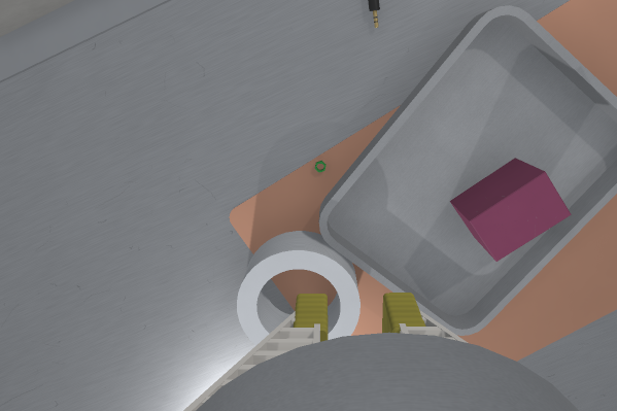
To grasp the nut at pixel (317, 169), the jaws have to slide left.
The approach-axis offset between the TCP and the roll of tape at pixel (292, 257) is 225 millimeters.
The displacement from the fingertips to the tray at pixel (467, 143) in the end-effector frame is 122 millimeters to the right, 13 millimeters up and 271 millimeters forward.
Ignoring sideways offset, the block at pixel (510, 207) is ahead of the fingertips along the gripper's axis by 212 millimeters.
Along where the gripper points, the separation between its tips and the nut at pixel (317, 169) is 269 millimeters.
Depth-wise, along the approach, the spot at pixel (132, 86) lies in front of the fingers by 274 millimeters.
